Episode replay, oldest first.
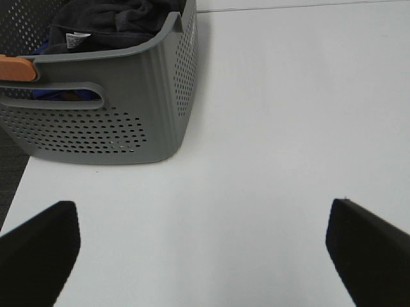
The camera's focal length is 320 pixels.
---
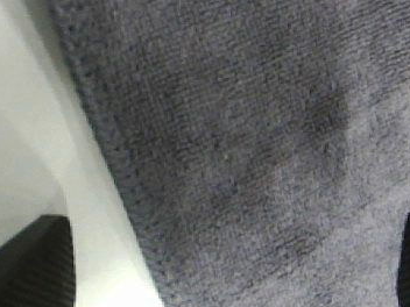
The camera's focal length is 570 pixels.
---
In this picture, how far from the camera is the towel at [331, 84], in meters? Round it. 0.14 m
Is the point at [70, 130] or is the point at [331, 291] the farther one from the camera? The point at [331, 291]
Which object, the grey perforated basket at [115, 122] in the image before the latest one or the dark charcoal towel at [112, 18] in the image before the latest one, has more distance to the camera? The dark charcoal towel
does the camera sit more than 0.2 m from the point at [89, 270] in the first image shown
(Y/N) Y
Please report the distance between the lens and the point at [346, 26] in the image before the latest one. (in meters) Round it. 0.62 m
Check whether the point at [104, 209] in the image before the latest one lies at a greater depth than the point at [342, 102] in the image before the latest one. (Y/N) N
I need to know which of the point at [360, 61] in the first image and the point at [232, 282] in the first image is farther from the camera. The point at [360, 61] in the first image
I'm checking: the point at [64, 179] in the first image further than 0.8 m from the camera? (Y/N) N
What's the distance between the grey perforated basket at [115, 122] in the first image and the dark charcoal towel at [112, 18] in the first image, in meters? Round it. 0.23 m
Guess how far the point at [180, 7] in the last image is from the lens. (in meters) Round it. 0.12 m
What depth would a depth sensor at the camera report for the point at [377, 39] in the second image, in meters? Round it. 0.14 m
